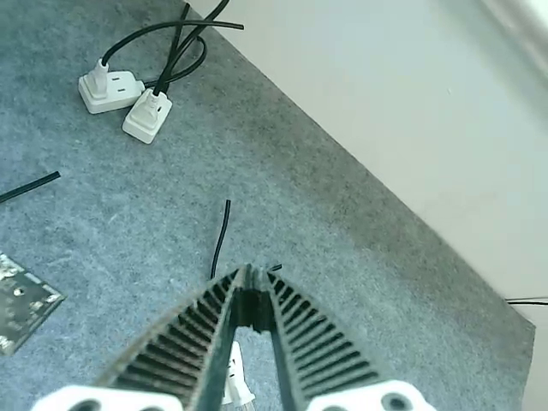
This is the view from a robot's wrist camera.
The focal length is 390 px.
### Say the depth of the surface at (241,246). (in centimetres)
Looks like 39.4 centimetres.

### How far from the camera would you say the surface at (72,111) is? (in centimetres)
It's about 36.0 centimetres away.

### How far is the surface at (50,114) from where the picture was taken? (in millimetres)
The camera is 349 millimetres from the surface at (50,114).

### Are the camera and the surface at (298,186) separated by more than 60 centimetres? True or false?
false

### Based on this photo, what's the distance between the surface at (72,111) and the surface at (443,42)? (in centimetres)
About 34.5 centimetres apart.

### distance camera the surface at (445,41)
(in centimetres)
35.0 centimetres.

